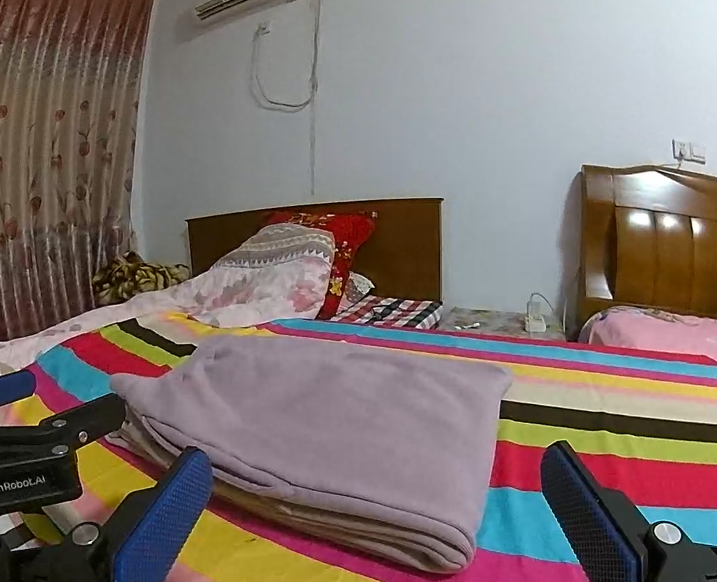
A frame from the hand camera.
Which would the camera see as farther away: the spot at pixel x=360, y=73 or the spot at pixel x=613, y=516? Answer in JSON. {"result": "spot at pixel x=360, y=73"}
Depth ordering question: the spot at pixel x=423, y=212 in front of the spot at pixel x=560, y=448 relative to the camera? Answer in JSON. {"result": false}
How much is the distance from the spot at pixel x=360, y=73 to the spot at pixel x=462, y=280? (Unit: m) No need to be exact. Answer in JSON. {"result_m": 1.1}
